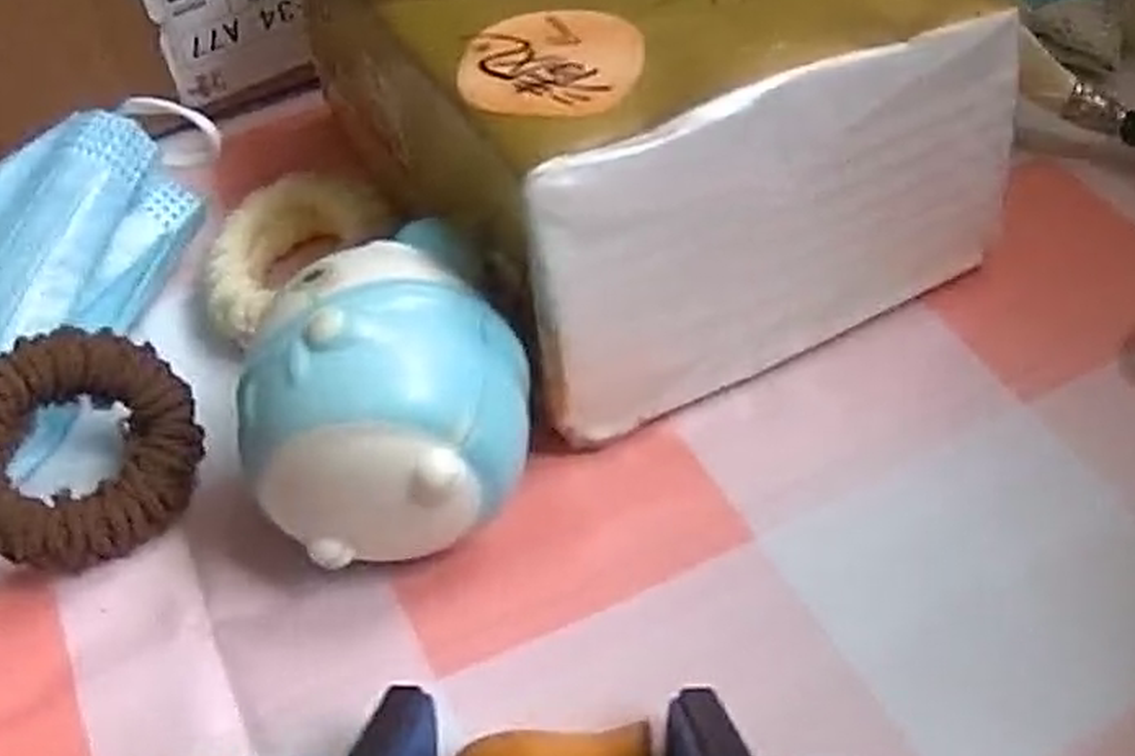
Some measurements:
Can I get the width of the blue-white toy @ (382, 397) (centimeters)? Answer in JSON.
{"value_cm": 4.6}
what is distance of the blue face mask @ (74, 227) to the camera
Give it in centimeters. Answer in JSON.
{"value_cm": 21.8}
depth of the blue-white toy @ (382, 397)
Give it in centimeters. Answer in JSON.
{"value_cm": 16.8}
